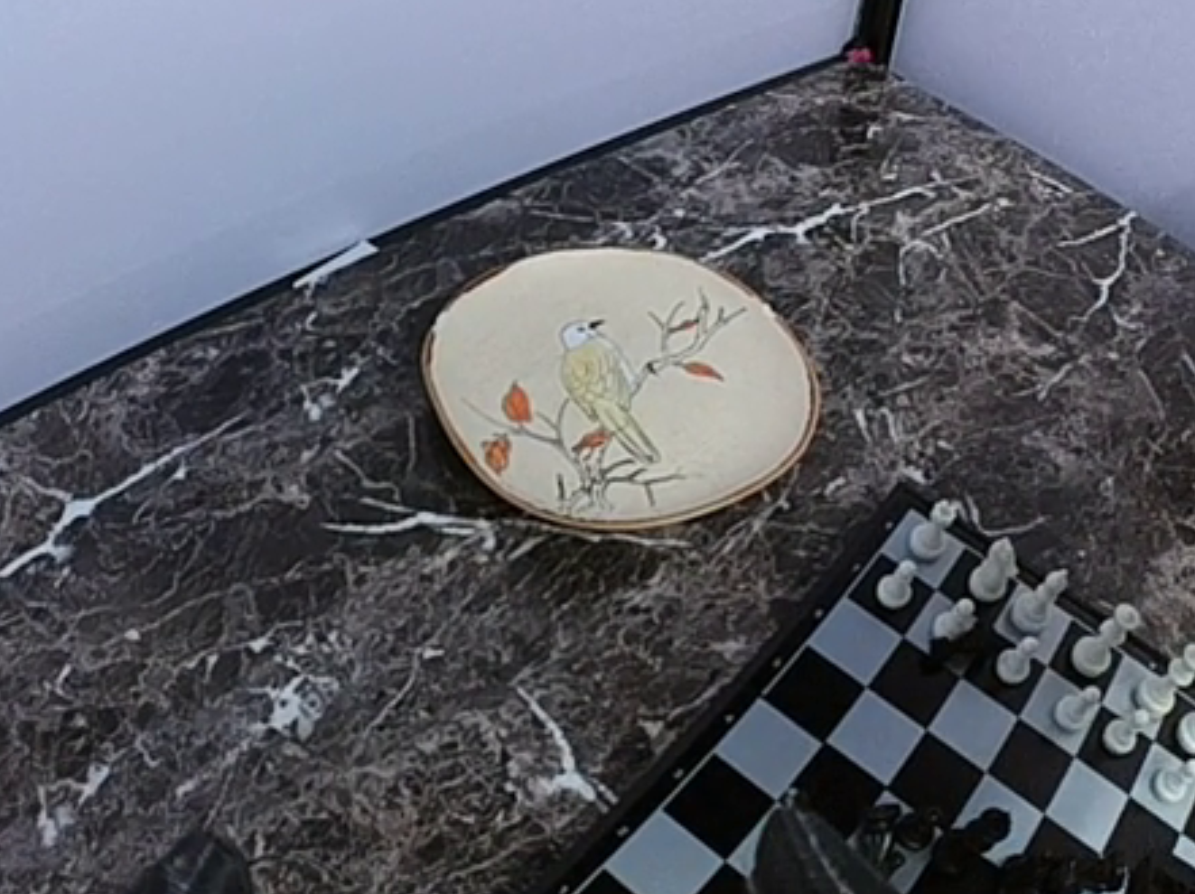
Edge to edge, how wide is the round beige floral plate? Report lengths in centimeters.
19.6

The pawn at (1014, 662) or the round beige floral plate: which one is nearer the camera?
pawn

